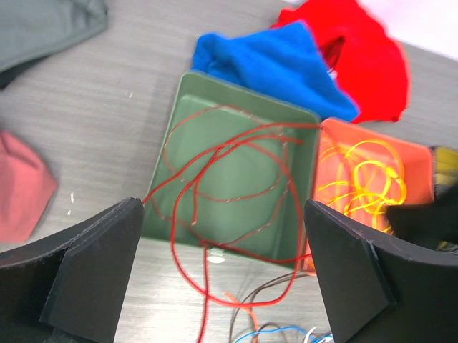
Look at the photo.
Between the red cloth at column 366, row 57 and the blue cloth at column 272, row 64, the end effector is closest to the blue cloth.
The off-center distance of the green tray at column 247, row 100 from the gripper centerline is 1.1 inches right.
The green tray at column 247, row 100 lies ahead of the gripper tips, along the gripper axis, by 8.6 inches.
